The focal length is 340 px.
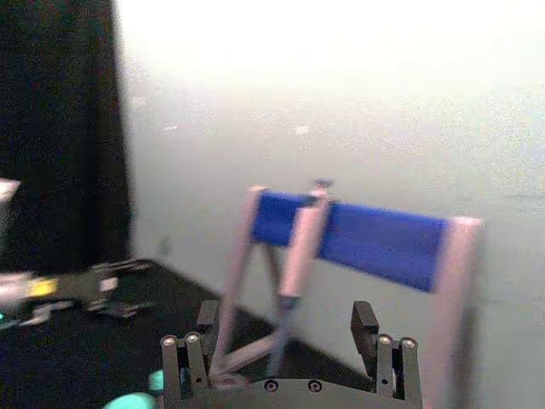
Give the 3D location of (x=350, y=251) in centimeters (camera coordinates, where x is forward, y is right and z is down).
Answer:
(36.3, 8.7, 5.1)

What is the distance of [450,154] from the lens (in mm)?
396

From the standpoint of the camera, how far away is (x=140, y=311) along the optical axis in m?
0.446

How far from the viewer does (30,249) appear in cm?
91.9

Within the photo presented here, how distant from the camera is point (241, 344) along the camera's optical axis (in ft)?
1.879

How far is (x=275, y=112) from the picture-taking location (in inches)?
23.33

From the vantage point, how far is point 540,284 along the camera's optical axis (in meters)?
0.344

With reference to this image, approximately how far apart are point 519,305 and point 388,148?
9.19 inches

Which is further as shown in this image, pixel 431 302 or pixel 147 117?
pixel 147 117

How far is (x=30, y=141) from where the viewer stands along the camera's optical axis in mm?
892

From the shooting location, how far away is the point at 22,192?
0.892 metres

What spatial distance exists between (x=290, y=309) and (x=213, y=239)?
419 millimetres

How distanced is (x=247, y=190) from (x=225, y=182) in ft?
0.237

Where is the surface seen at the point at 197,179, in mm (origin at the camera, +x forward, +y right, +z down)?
(793, -171, -60)

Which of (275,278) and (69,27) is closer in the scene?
(275,278)

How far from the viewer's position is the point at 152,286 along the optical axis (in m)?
0.793

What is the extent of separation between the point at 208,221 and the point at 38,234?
0.528 metres

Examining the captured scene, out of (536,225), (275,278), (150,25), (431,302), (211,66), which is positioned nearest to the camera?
(536,225)

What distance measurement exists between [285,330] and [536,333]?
0.872 feet

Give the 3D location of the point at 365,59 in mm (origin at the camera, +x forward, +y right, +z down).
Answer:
(461, 132, -201)

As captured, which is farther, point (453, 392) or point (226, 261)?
point (226, 261)

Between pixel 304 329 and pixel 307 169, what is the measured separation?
0.278 m

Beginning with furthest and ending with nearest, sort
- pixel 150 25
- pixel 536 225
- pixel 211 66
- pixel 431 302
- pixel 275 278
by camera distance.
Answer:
pixel 150 25, pixel 211 66, pixel 275 278, pixel 431 302, pixel 536 225
